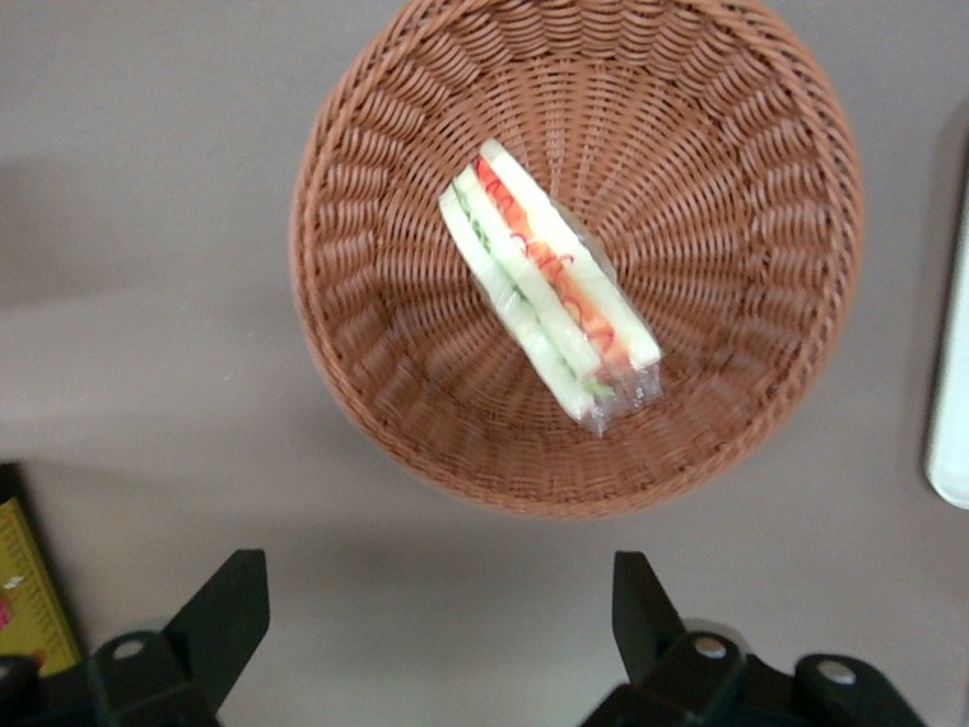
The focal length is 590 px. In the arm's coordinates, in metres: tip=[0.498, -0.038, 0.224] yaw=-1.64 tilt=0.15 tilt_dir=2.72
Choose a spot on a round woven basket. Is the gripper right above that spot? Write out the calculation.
Round woven basket: at (682, 121)
Spot straight below the gripper: (484, 354)
Gap right in the image ≈ 0.108 m
Gap up in the image ≈ 0.131 m
Image right, in the arm's axes = (cos(yaw), sin(yaw)) = (cos(-1.64), sin(-1.64)) = (-0.069, -0.998)
Image up, in the arm's axes = (-sin(yaw), cos(yaw)) = (0.998, -0.069)
Move = gap right × image right + gap up × image up = 0.108 × (-0.069, -0.998) + 0.131 × (0.998, -0.069) = (0.123, -0.117) m
Target = tip + move = (0.498, -0.038) + (0.123, -0.117) = (0.621, -0.155) m
Length of the move = √(0.123² + (-0.117)²) = 0.170 m
Lined up (within 0.02 m)? 0.170 ≥ 0.02, so no
